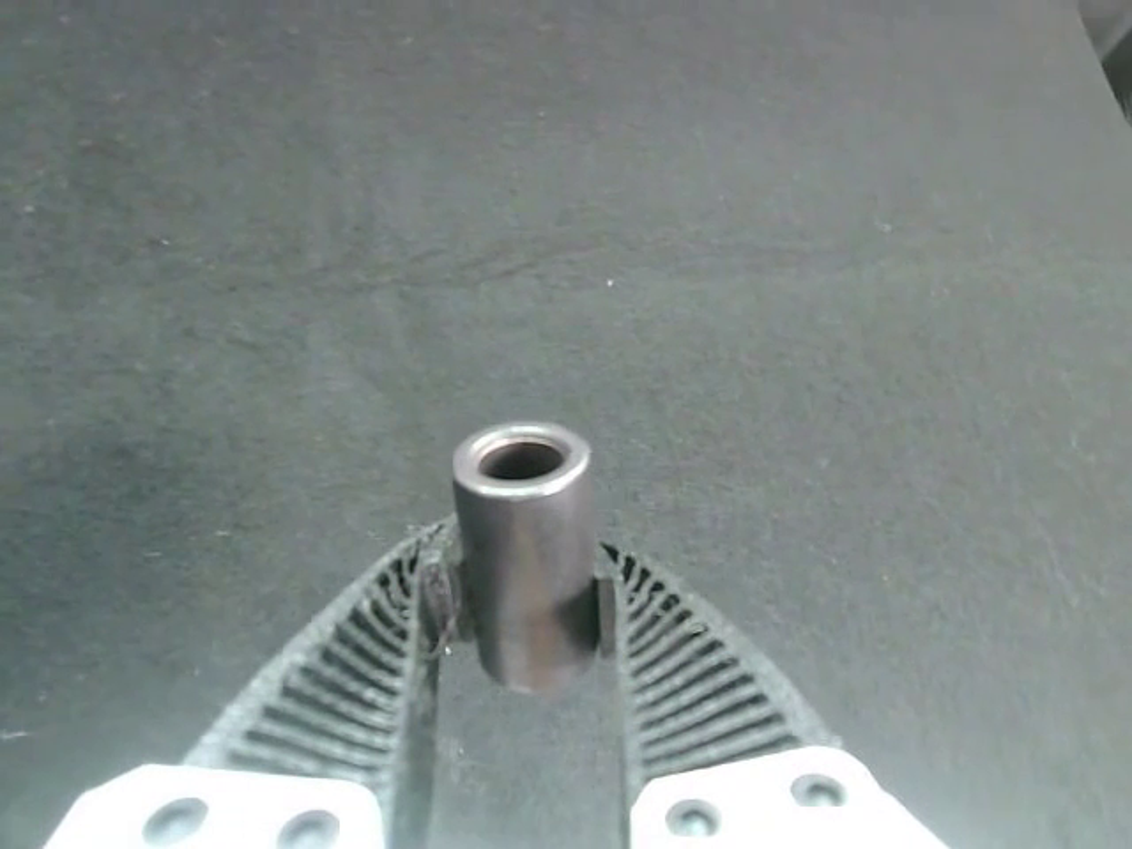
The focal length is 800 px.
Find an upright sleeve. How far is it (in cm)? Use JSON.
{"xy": [522, 529], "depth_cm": 11.1}
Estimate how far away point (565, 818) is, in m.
0.207
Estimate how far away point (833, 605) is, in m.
0.260
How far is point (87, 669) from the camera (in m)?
0.180
